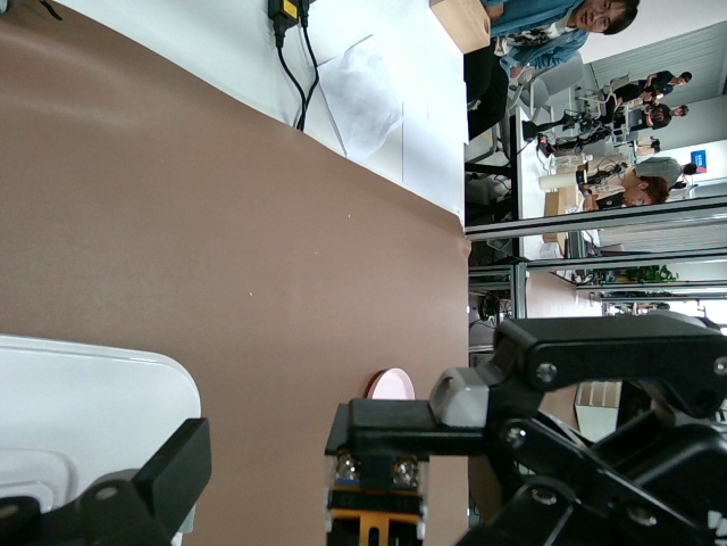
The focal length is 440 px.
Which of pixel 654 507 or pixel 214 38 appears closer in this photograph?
pixel 654 507

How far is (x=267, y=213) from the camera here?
0.684 metres

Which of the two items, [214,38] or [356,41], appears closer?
[214,38]

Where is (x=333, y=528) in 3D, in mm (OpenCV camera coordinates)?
(-10, 78, 135)

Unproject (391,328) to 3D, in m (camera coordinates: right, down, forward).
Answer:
(0.053, 0.110, 0.963)

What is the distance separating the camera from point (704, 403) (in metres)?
0.143

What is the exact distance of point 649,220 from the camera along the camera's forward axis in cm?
104.9

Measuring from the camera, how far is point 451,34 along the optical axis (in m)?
1.341

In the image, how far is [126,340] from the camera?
497 millimetres

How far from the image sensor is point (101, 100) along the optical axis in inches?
19.20

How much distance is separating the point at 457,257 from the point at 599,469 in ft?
3.827

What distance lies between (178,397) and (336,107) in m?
0.642

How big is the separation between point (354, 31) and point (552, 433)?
965mm

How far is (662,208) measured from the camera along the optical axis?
40.49 inches

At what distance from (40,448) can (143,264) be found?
0.257 meters

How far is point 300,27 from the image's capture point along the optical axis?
771 mm

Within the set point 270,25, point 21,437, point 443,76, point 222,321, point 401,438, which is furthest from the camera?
point 443,76

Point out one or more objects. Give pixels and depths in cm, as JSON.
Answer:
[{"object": "switch", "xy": [377, 514], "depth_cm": 13.2}]
